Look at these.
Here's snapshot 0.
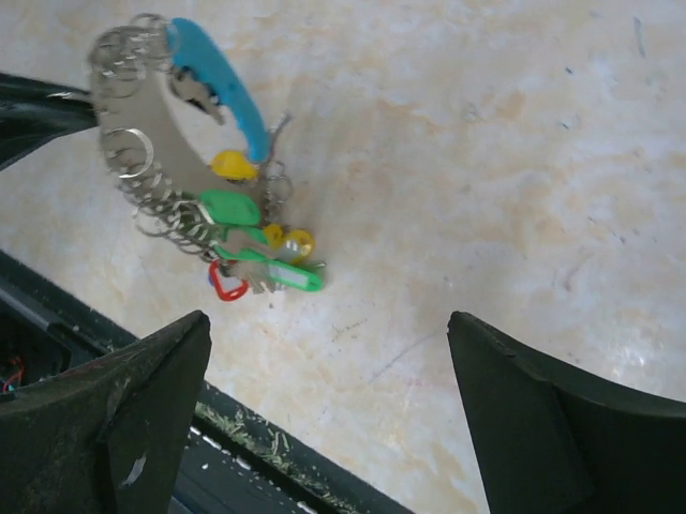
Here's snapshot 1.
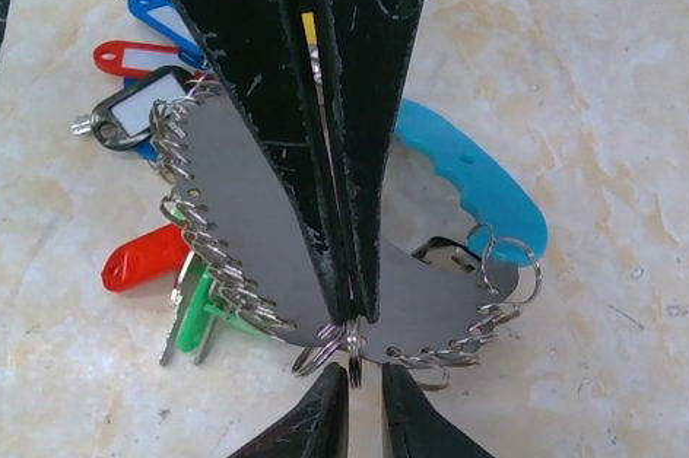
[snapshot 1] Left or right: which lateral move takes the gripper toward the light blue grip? Right.
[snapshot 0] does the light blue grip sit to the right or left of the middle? Left.
